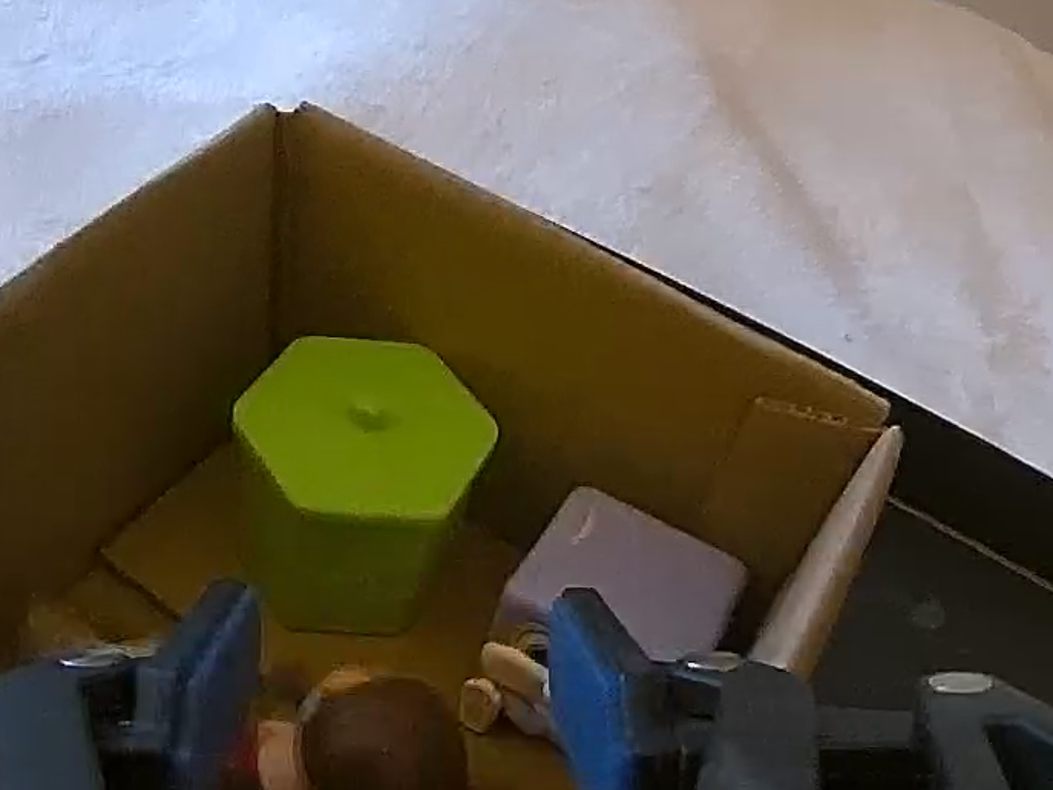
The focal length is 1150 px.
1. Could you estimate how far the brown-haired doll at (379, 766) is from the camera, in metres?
About 0.197 metres
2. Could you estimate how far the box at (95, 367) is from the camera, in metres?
About 0.243 metres
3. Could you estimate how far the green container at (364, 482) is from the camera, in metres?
About 0.239 metres
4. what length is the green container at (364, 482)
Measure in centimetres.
About 6.8 centimetres
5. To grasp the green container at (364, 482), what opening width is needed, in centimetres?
About 4.8 centimetres
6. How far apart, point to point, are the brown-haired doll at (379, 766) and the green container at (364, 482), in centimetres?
About 6.3 centimetres
